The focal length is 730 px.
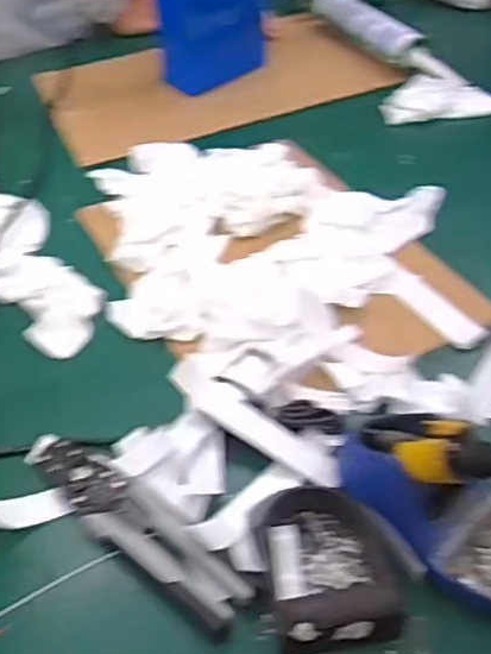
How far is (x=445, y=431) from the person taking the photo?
461 millimetres

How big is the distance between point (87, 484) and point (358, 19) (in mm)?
745

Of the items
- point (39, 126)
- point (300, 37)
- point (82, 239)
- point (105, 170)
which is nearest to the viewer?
point (82, 239)

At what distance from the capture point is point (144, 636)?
456mm

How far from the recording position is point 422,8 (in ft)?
3.729

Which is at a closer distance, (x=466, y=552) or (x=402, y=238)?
(x=466, y=552)

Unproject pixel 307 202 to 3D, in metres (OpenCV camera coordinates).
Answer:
(0.063, -0.127, 0.747)

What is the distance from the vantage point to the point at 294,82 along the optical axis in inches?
36.53

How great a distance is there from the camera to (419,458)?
1.506 feet

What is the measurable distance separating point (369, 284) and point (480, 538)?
0.840 feet

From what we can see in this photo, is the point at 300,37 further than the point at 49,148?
Yes

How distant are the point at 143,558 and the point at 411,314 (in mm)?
314

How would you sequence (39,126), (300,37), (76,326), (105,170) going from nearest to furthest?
(76,326) → (105,170) → (39,126) → (300,37)

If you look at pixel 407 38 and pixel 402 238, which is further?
pixel 407 38

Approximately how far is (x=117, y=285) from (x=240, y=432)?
0.690 feet

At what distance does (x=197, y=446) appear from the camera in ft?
1.776

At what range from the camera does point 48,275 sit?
69.4 centimetres

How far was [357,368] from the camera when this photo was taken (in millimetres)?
620

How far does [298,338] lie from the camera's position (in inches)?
24.90

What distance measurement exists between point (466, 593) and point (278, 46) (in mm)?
782

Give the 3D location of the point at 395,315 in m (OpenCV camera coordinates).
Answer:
(0.131, -0.010, 0.652)

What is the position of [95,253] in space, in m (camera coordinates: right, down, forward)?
(-0.151, -0.074, 0.725)

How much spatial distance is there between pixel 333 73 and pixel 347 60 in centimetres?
4.9
